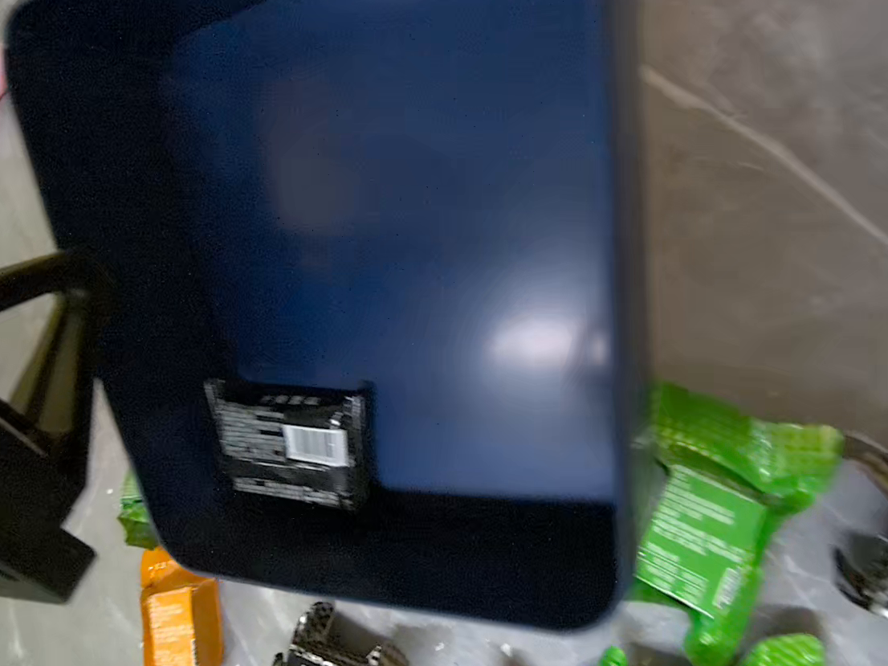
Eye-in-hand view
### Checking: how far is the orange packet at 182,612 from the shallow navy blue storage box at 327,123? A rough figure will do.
23 cm

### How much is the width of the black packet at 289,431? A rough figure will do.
5 cm

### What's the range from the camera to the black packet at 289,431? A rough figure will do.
24 cm

